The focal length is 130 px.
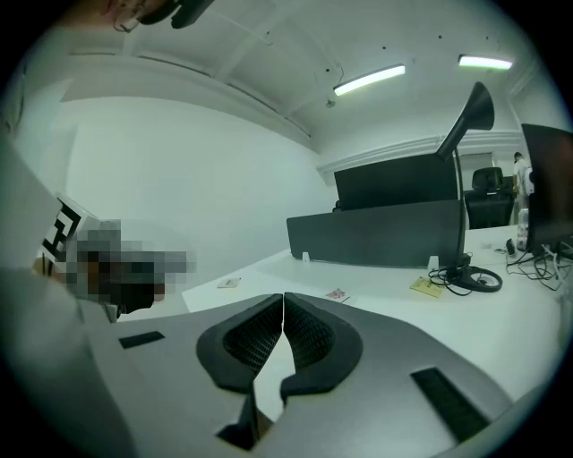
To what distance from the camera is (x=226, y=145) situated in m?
1.435

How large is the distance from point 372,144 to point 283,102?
2192mm

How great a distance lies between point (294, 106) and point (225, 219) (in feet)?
9.032

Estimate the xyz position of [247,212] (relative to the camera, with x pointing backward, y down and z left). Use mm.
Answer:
(-1604, -164, 454)

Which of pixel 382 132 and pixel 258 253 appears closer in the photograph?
pixel 258 253

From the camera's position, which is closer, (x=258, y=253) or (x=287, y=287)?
(x=287, y=287)

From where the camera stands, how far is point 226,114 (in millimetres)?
1436

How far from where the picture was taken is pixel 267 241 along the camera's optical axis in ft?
5.877

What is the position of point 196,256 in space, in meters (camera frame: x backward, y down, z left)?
(-1.117, 0.284, 0.826)

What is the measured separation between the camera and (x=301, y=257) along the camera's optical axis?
74.9 centimetres

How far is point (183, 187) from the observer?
3.521 feet

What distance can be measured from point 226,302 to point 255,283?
160 mm

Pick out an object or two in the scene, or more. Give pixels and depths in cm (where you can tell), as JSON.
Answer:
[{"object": "pale packet", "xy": [230, 282], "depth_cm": 58.6}, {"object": "yellow note", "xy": [422, 286]}, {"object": "red-and-white packet", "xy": [337, 293], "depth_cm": 38.8}]

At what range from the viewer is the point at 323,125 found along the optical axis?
3071 millimetres

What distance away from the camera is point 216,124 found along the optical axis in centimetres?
133.3

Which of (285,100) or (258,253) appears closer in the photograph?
(258,253)

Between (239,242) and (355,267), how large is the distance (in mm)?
1256

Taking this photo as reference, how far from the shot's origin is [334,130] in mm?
2930
